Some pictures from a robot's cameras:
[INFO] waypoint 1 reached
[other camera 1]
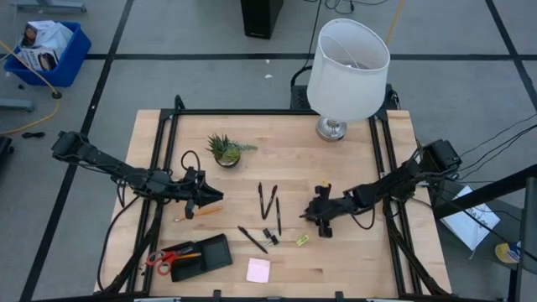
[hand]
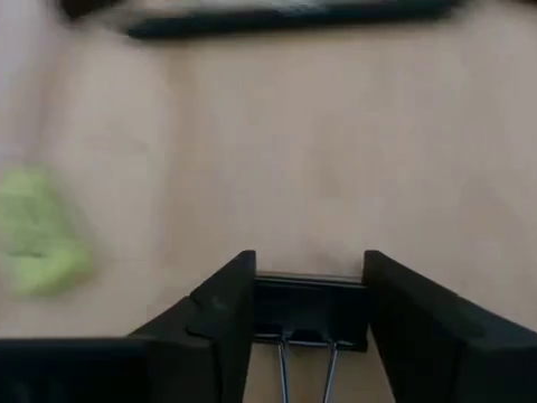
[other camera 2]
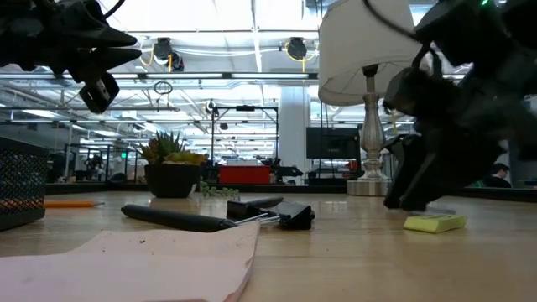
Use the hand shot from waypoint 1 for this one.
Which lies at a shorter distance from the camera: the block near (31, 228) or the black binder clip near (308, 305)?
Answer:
the black binder clip
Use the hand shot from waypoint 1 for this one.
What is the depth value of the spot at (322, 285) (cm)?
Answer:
9.5 cm
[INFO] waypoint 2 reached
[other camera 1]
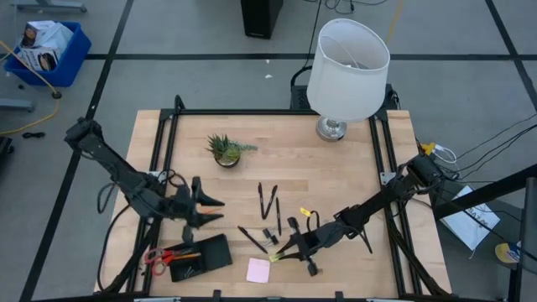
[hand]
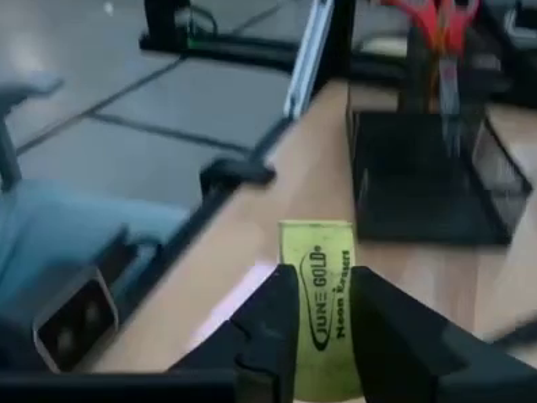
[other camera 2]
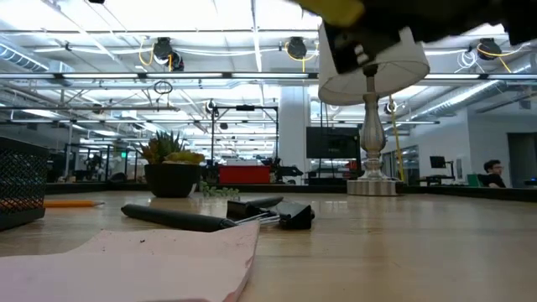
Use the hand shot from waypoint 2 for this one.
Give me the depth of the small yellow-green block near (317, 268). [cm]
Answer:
10.9 cm
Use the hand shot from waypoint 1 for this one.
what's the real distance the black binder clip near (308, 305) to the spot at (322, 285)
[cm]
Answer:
0.7 cm
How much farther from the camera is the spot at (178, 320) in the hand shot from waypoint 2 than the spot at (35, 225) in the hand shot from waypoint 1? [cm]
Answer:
13.2 cm
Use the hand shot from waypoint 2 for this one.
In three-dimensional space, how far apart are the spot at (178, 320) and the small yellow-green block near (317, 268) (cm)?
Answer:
16.7 cm
